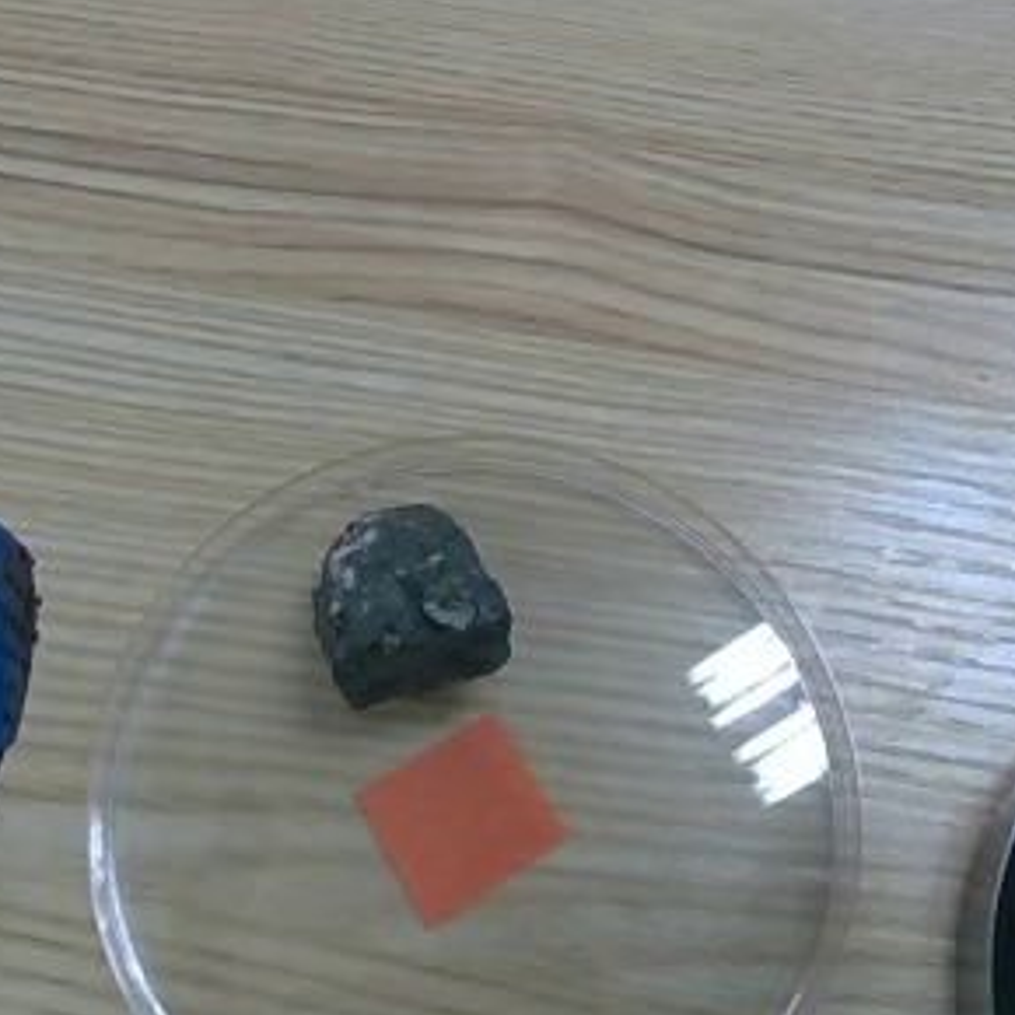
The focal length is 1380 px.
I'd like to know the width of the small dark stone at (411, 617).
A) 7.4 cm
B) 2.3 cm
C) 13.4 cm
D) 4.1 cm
B)

